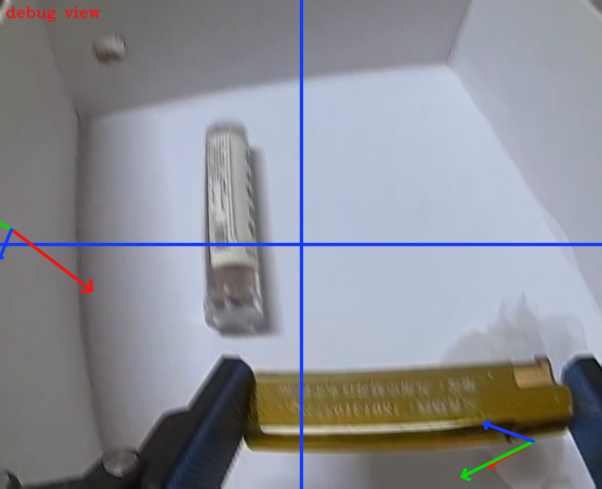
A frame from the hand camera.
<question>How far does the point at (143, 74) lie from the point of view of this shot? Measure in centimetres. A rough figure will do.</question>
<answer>Estimated at 26 centimeters.</answer>
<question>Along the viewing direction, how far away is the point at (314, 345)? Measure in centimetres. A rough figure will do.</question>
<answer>It's about 21 centimeters away.</answer>
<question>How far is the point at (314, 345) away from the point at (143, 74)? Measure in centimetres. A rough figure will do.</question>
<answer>Around 18 centimeters, point to point.</answer>
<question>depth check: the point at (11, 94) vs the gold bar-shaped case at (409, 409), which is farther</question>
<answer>The point at (11, 94) is farther.</answer>
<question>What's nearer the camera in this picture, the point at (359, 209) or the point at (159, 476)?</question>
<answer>The point at (159, 476) is nearer the lens.</answer>
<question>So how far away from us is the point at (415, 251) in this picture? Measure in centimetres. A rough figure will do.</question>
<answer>Somewhere near 24 centimeters.</answer>
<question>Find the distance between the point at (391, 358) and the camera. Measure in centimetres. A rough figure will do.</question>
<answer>Its depth is about 21 centimeters.</answer>
